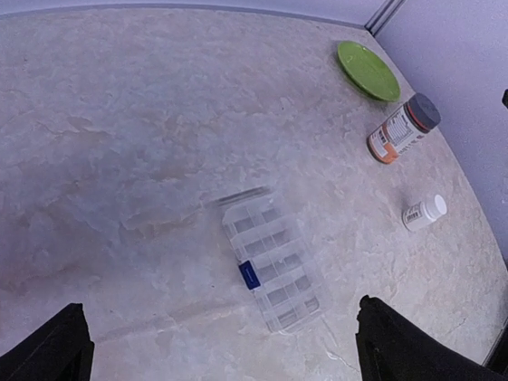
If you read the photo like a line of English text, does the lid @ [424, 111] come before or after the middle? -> After.
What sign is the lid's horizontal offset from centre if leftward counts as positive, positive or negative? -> Negative.
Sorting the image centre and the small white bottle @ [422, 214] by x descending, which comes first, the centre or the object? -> The object.
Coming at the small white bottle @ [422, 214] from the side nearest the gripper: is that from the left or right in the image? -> Left.
